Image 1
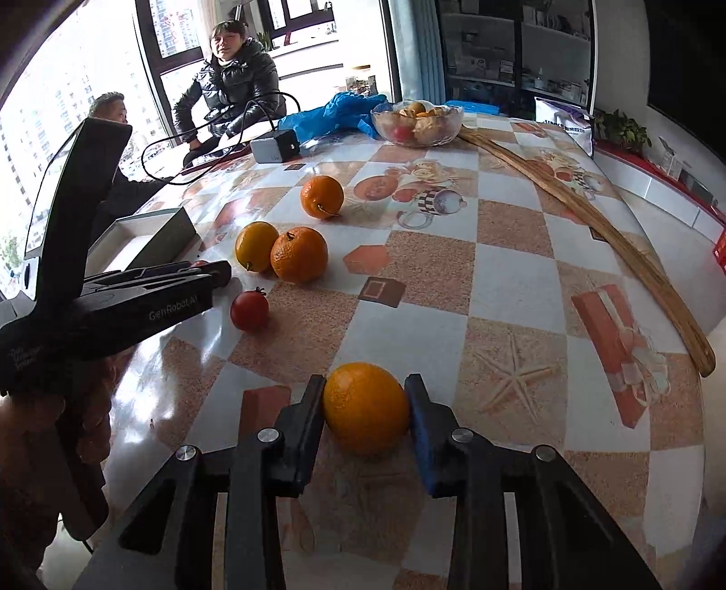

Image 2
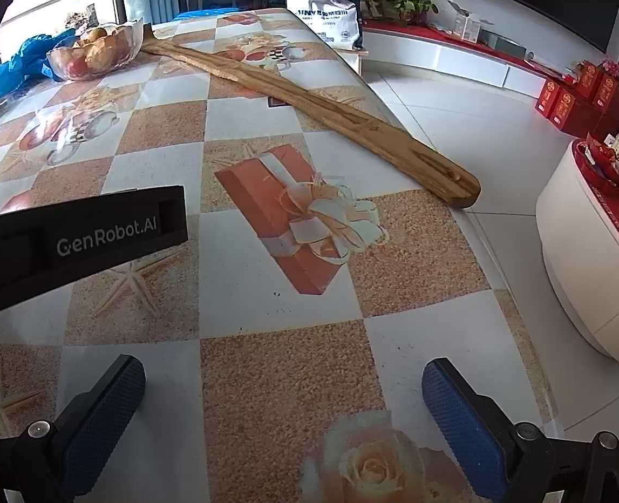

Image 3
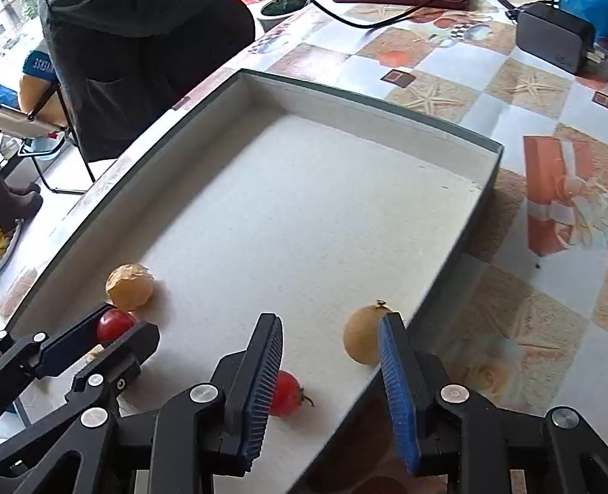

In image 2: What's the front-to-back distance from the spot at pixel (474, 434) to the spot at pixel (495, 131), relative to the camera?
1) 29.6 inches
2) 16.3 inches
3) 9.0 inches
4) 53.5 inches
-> 4)
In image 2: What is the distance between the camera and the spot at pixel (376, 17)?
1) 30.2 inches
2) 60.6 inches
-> 2)
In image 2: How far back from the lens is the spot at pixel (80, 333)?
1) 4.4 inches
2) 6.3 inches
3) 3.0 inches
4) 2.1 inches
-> 1)
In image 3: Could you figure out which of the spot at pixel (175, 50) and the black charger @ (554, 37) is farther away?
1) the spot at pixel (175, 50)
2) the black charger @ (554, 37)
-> 1)
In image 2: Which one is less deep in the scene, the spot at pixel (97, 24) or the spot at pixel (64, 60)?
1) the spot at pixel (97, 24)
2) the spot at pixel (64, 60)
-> 2)
